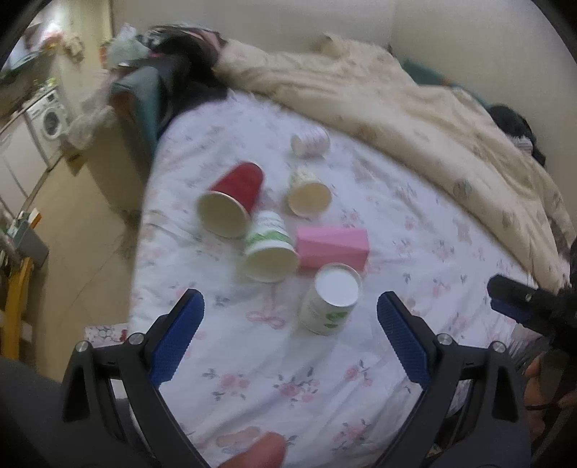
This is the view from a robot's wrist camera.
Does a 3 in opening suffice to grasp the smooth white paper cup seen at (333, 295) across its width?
yes
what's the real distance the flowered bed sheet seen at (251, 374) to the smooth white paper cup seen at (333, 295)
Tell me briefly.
roughly 5.3 in
